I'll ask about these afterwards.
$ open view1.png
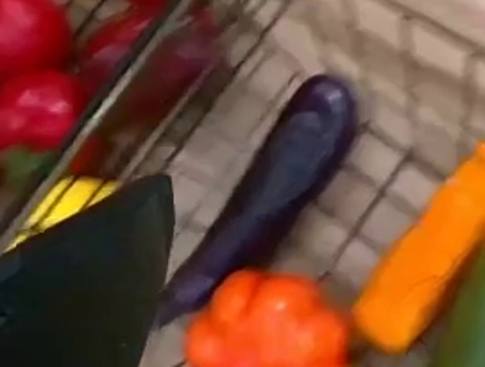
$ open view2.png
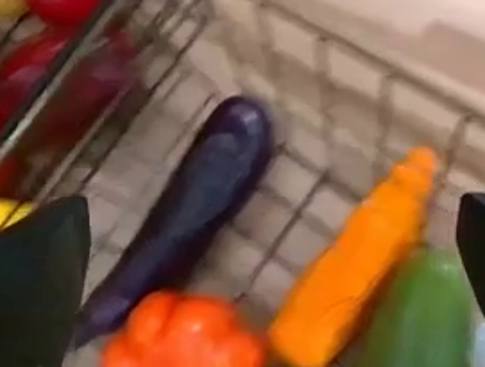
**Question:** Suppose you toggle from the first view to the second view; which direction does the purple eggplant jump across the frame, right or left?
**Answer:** left

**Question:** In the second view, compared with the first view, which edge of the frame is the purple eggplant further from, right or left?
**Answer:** right

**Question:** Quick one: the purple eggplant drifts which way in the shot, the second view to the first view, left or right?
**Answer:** right

